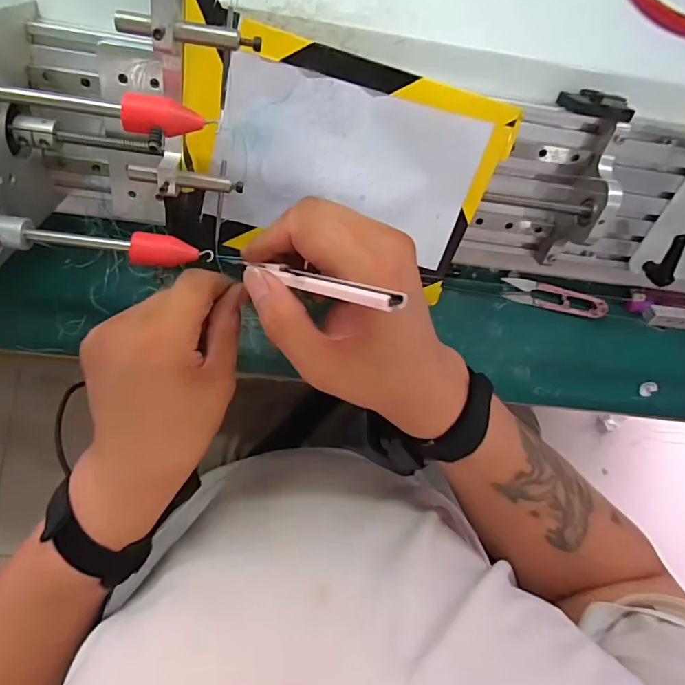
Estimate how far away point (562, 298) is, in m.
0.429
